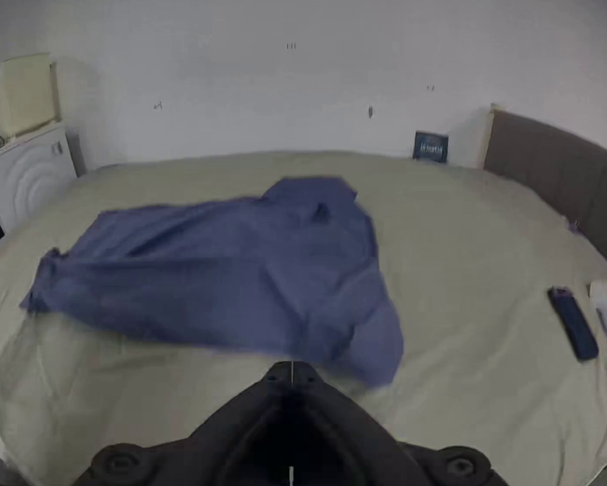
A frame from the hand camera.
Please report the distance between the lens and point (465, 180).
0.730 meters.

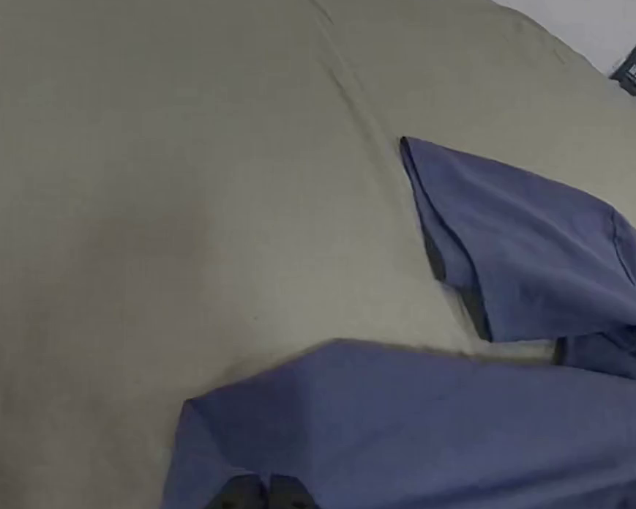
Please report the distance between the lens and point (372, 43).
0.328 meters.

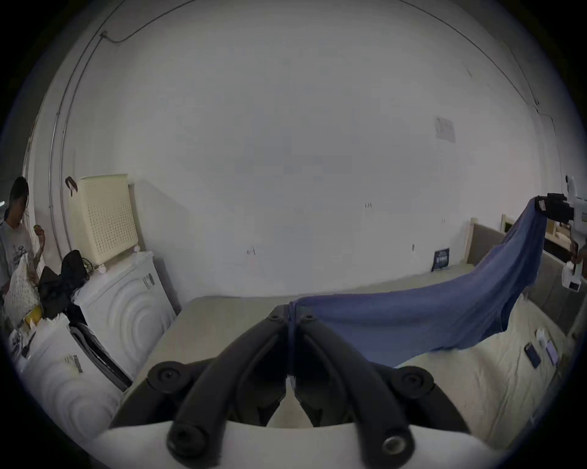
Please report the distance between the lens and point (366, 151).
0.772 meters.

